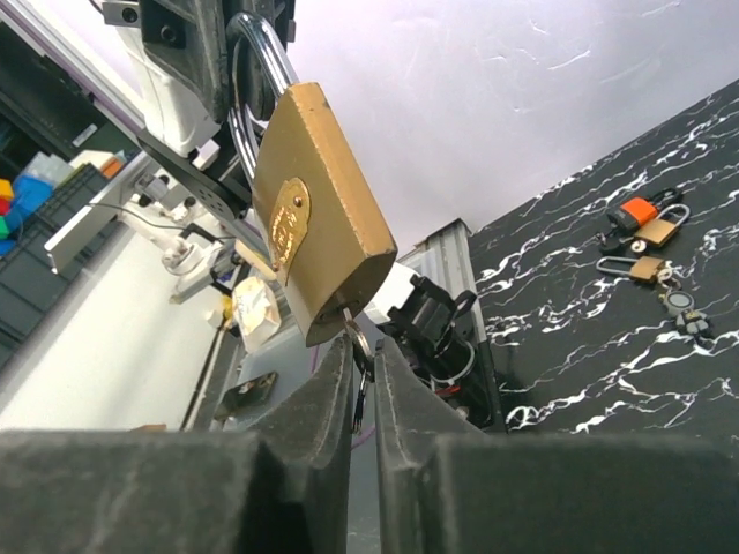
closer: the point at (110, 185) or the point at (157, 99) = The point at (157, 99).
the point at (152, 338) depth value = 272 centimetres.
farther-by the point at (546, 75) vs the point at (694, 347) = 26 centimetres.
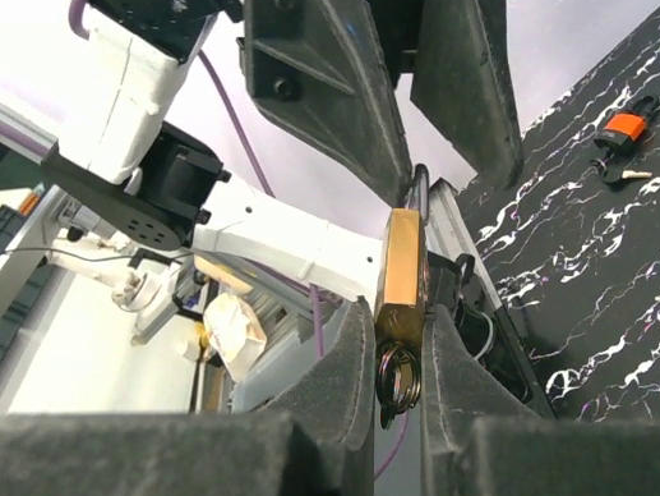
closer: the point at (158, 114) or the point at (266, 42) = The point at (266, 42).
the point at (571, 243) depth value = 58 centimetres.
farther-by the point at (217, 109) vs the point at (484, 24) = 60 centimetres.
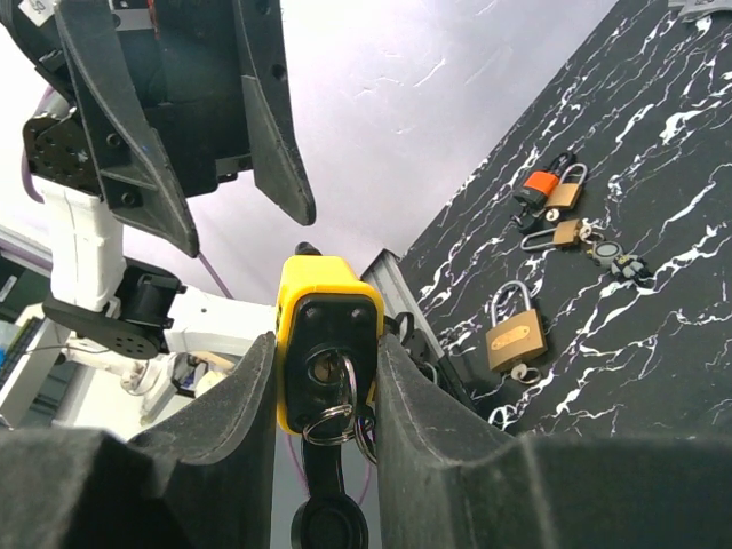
closer: the point at (674, 267) or the point at (397, 418) = The point at (397, 418).
the point at (262, 240) depth value = 83 centimetres.
farther-by the point at (397, 259) vs the point at (368, 301) = 72 centimetres.
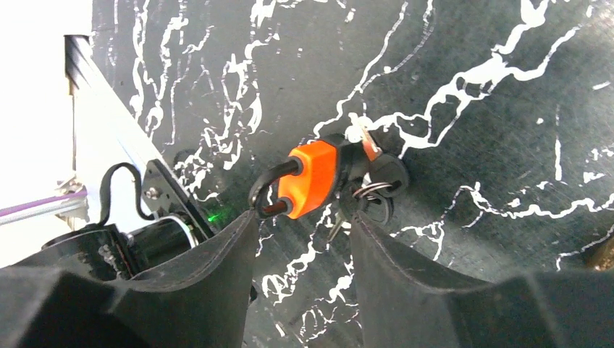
closer: the point at (412, 19) or the point at (195, 240) = The point at (412, 19).
the point at (276, 326) depth value = 30 centimetres.
farther-by the point at (123, 49) vs the point at (371, 175) = 15 centimetres.
